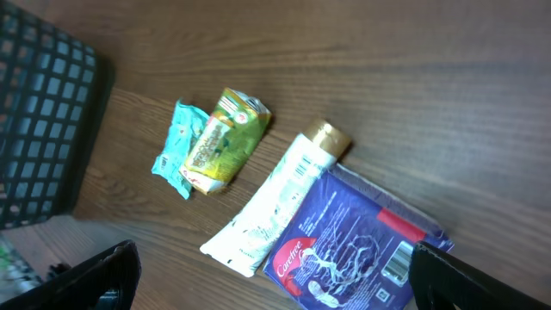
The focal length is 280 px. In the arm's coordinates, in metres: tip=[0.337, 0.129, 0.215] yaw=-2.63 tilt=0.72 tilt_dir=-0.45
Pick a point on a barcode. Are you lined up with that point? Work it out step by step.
Barcode: pixel (397, 267)
Where the gripper would land if lowered vertically: (359, 218)
Gap right in the picture ≈ 0.028 m
Gap up in the picture ≈ -0.038 m
Picture right, in the arm's axes = (cos(yaw), sin(yaw)) = (cos(-2.63), sin(-2.63)) = (-0.872, -0.490)
Picture up, in the arm's axes = (-sin(yaw), cos(yaw)) = (0.490, -0.872)
Move = gap right × picture right + gap up × picture up = 0.028 × (-0.872, -0.490) + (-0.038) × (0.490, -0.872) = (-0.043, 0.019) m
Goal = tip + move = (0.337, 0.129) + (-0.043, 0.019) = (0.294, 0.148) m
Distance to move = √((-0.043)² + 0.019²) = 0.047 m
Lined up (within 0.02 m)? 0.047 ≥ 0.02, so no
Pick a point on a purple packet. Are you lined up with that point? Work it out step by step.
Purple packet: pixel (339, 259)
Where the gripper would land if lowered vertically: (359, 218)
Gap right in the picture ≈ -0.018 m
Gap up in the picture ≈ -0.036 m
Picture right, in the arm's axes = (cos(yaw), sin(yaw)) = (cos(-2.63), sin(-2.63)) = (-0.872, -0.490)
Picture up, in the arm's axes = (-sin(yaw), cos(yaw)) = (0.490, -0.872)
Move = gap right × picture right + gap up × picture up = -0.018 × (-0.872, -0.490) + (-0.036) × (0.490, -0.872) = (-0.002, 0.040) m
Goal = tip + move = (0.337, 0.129) + (-0.002, 0.040) = (0.335, 0.169) m
Distance to move = √((-0.002)² + 0.040²) = 0.040 m
Lined up (within 0.02 m)? 0.040 ≥ 0.02, so no
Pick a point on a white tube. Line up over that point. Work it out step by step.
White tube: pixel (239, 245)
Where the gripper would land if lowered vertically: (359, 218)
Gap right in the picture ≈ -0.135 m
Gap up in the picture ≈ -0.038 m
Picture right, in the arm's axes = (cos(yaw), sin(yaw)) = (cos(-2.63), sin(-2.63)) = (-0.872, -0.490)
Picture up, in the arm's axes = (-sin(yaw), cos(yaw)) = (0.490, -0.872)
Move = gap right × picture right + gap up × picture up = -0.135 × (-0.872, -0.490) + (-0.038) × (0.490, -0.872) = (0.099, 0.099) m
Goal = tip + move = (0.337, 0.129) + (0.099, 0.099) = (0.436, 0.228) m
Distance to move = √(0.099² + 0.099²) = 0.140 m
Lined up before the move (within 0.02 m)? 0.140 ≥ 0.02, so no
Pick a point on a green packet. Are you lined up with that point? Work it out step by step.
Green packet: pixel (238, 121)
Where the gripper would land if lowered vertically: (359, 218)
Gap right in the picture ≈ -0.134 m
Gap up in the picture ≈ 0.102 m
Picture right, in the arm's axes = (cos(yaw), sin(yaw)) = (cos(-2.63), sin(-2.63)) = (-0.872, -0.490)
Picture up, in the arm's axes = (-sin(yaw), cos(yaw)) = (0.490, -0.872)
Move = gap right × picture right + gap up × picture up = -0.134 × (-0.872, -0.490) + 0.102 × (0.490, -0.872) = (0.167, -0.023) m
Goal = tip + move = (0.337, 0.129) + (0.167, -0.023) = (0.504, 0.106) m
Distance to move = √(0.167² + (-0.023)²) = 0.169 m
Lined up (within 0.02 m)? 0.169 ≥ 0.02, so no
